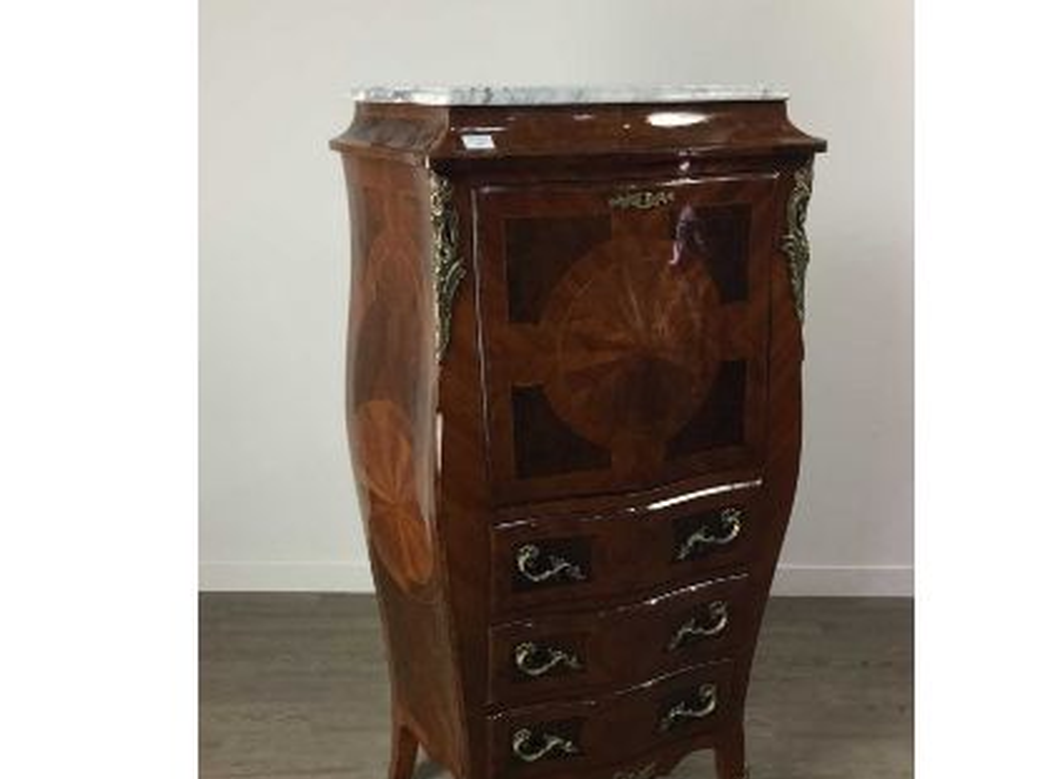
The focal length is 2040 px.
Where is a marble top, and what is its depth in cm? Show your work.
Position in the image: (560, 91)
Endpoints: (354, 96), (785, 96)
Apparent size = 785 - 354 = 431 px
Actual size ≈ 64.8 cm
Depth = focal length * actual size / apparent size = 2040 * 64.8 / 431 = 306.7 cm
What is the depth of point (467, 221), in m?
3.07
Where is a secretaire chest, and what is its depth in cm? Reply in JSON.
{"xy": [575, 427], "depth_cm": 320.9}
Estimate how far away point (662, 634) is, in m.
3.42
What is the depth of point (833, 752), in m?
3.96
